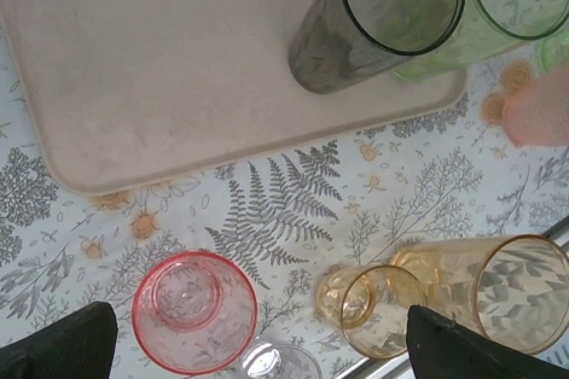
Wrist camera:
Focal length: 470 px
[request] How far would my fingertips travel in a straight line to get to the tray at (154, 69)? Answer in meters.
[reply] 0.301 m.
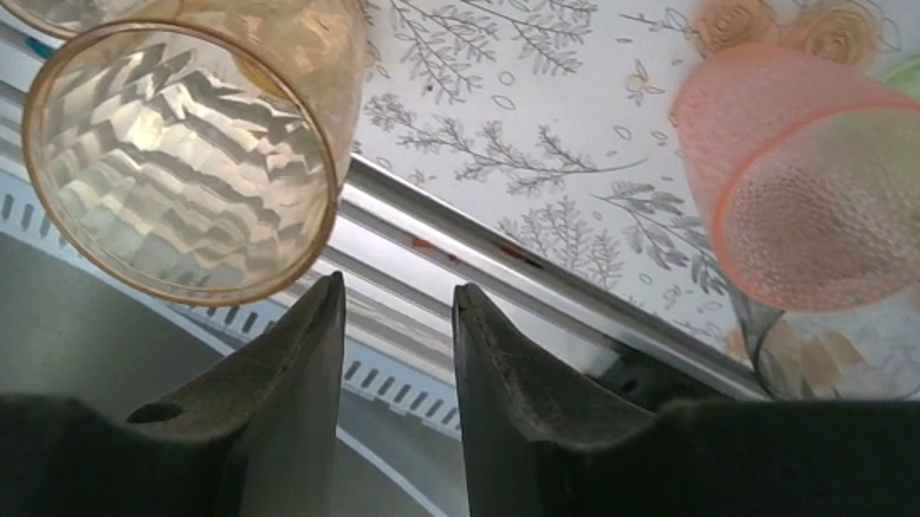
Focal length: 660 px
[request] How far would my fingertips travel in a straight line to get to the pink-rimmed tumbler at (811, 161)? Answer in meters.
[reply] 0.141 m.
